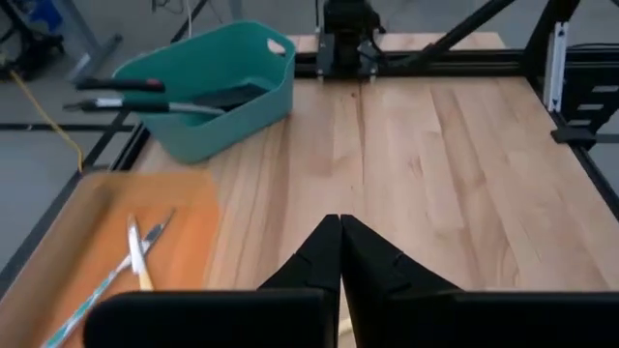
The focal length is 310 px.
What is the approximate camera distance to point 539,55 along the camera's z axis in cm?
59.1

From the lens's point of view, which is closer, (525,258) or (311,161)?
(525,258)

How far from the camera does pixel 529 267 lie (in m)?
0.381

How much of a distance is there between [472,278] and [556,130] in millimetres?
327

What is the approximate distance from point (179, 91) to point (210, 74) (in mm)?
68

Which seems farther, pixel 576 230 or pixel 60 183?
pixel 60 183

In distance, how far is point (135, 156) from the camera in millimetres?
544

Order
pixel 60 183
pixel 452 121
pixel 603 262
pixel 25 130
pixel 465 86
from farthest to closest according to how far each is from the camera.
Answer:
pixel 25 130, pixel 60 183, pixel 465 86, pixel 452 121, pixel 603 262

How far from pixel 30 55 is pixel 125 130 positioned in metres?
1.306

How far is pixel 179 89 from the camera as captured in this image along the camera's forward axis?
23.10 inches

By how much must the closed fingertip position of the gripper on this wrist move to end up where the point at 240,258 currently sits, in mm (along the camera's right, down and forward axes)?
(-105, 88, 303)

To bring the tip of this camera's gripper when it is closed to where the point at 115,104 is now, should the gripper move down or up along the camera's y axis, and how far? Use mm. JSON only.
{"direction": "up", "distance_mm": 112}

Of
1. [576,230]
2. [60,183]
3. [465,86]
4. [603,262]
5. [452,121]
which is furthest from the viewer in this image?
[60,183]

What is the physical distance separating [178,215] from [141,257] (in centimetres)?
7.6

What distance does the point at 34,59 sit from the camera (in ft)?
8.009

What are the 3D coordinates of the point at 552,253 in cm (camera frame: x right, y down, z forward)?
(30.4, 9.7, 39.0)

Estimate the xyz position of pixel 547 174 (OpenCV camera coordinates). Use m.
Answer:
(0.358, -0.004, 0.471)

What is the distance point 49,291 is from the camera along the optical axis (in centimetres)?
37.4

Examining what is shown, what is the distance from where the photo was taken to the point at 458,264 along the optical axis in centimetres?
38.9

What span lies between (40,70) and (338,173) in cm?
308.7

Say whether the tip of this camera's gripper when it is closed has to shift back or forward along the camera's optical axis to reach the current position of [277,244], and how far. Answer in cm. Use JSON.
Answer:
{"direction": "forward", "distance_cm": 31.3}

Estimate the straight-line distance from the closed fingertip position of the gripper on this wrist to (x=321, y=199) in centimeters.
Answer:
35.7

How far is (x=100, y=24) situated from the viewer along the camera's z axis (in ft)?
9.684

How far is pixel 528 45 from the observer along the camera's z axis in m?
0.601

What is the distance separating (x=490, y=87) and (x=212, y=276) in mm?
609

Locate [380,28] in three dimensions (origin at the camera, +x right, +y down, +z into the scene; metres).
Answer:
(0.169, -0.367, 0.770)

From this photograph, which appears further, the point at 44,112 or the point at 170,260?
the point at 44,112
